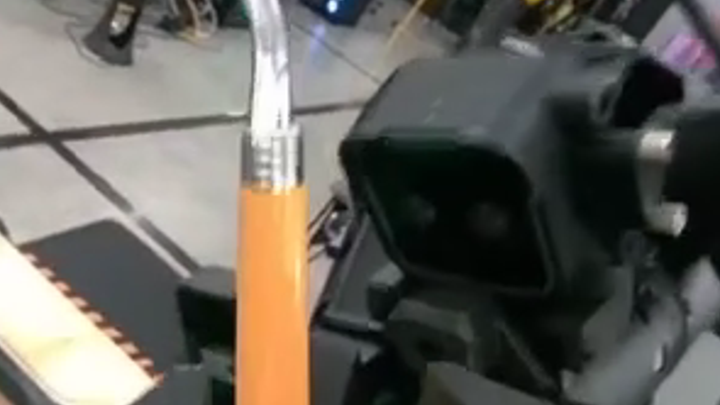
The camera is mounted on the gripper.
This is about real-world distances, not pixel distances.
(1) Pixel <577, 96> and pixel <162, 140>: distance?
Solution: Around 3003 mm, point to point.
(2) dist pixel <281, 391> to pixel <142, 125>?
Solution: That's roughly 3062 mm.
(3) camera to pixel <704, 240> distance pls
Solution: 215 mm or so.
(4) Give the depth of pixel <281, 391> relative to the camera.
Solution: Pixel <281, 391> sits about 132 mm away.
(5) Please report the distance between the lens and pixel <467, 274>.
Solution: Somewhere near 193 mm.
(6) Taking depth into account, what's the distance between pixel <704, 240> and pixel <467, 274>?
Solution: roughly 66 mm
